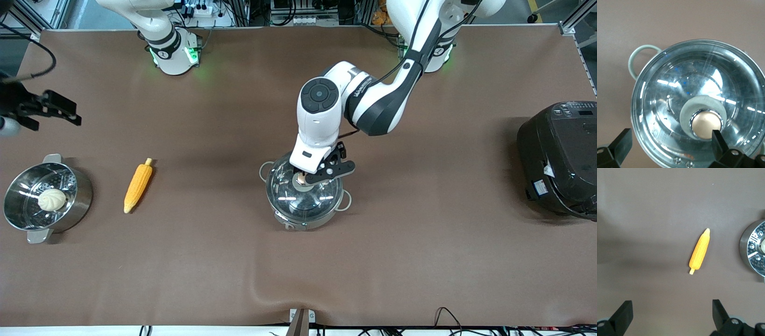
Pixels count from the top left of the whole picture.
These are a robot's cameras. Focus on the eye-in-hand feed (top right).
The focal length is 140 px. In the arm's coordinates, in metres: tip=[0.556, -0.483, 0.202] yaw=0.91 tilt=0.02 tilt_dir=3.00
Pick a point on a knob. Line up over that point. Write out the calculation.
Knob: at (707, 124)
Going straight down, the gripper lands at: (676, 107)
Offset right in the image ≈ 0.044 m
Offset up in the image ≈ 0.013 m (as if seen from straight overhead; perspective puts the point's pixel below the landing spot)
Image right, in the arm's axes = (cos(yaw), sin(yaw)) = (cos(0.91), sin(0.91)) = (0.614, 0.790)
Image up, in the arm's axes = (-sin(yaw), cos(yaw)) = (-0.790, 0.614)
Move = offset right · image right + offset up · image up = 0.044 · (0.614, 0.790) + 0.013 · (-0.790, 0.614) = (0.017, 0.043) m
Target = tip + move = (0.556, -0.483) + (0.017, 0.043) = (0.573, -0.440) m
Distance to move = √(0.017² + 0.043²) = 0.046 m
Lined up to begin with (within 0.02 m)? 0.046 ≥ 0.02, so no
